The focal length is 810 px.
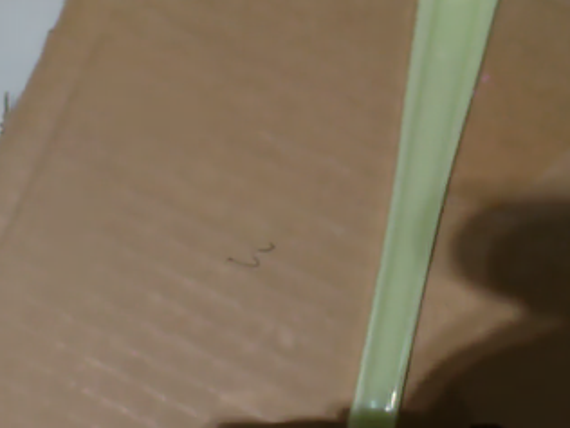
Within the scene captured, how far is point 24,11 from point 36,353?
99mm

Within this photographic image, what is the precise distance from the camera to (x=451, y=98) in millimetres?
230

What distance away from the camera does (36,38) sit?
0.779 ft

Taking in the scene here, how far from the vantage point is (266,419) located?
22.0cm

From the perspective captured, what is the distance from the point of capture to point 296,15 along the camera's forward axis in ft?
0.766

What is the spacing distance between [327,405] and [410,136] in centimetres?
7.7

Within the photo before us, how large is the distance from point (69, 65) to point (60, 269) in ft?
0.193

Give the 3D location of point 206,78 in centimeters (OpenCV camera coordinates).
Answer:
(-2.2, -3.8, 23.2)

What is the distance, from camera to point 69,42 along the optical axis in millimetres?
235

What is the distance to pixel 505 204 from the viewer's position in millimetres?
226

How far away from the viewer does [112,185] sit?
22.9 centimetres

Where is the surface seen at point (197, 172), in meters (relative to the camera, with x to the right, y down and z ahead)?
(-0.025, -0.012, 0.228)

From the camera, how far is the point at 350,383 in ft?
0.724

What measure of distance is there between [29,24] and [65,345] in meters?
0.094

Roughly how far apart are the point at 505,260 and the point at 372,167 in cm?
4.4

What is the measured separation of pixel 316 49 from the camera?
0.762 feet

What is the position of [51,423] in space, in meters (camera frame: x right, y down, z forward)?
(-0.065, 0.058, 0.221)

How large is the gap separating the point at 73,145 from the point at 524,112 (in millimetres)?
126
